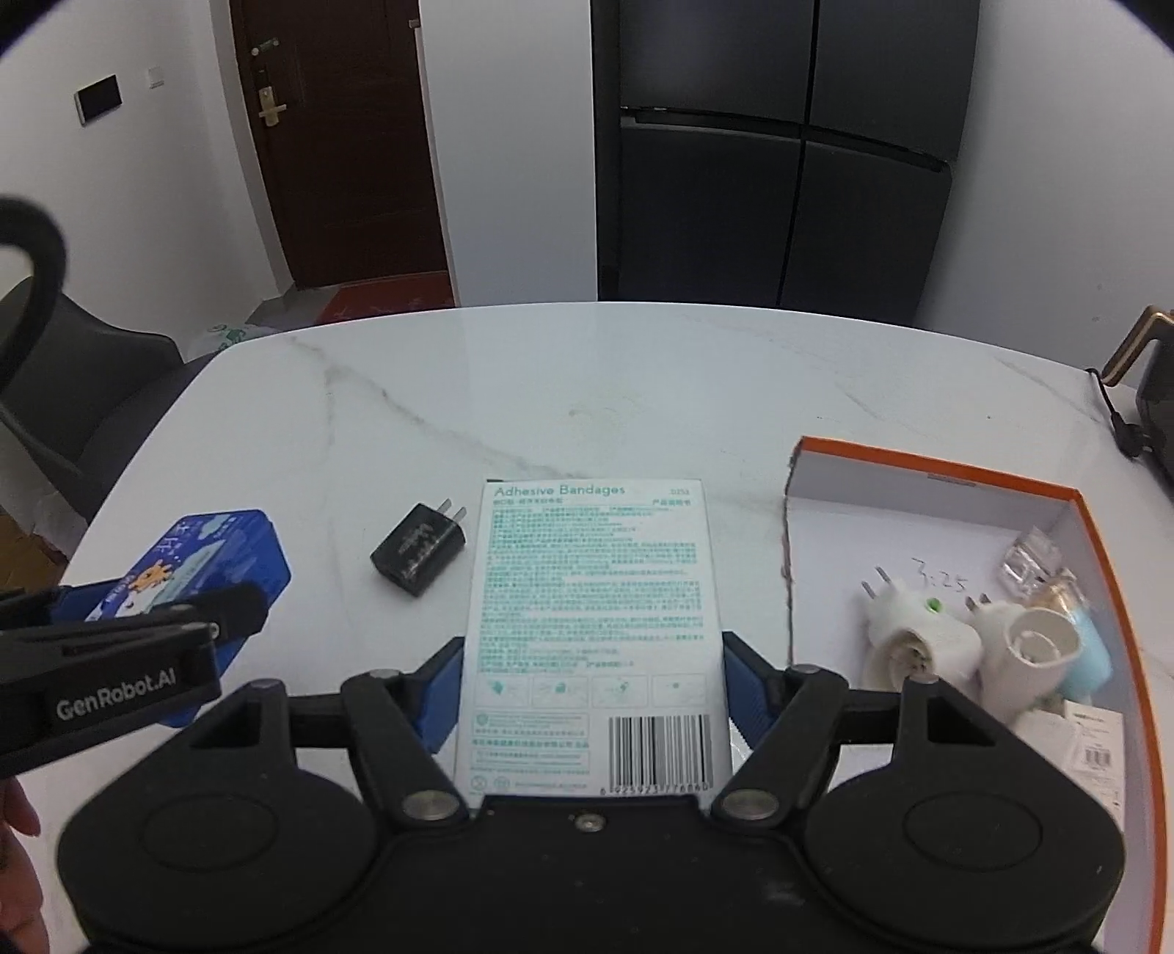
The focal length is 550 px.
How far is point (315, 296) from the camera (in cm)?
203.8
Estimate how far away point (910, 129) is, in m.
0.848
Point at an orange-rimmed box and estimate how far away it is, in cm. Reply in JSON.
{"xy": [947, 477], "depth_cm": 29.5}
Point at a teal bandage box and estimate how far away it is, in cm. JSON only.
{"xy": [595, 631], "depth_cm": 12.7}
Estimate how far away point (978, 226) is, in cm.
92.3
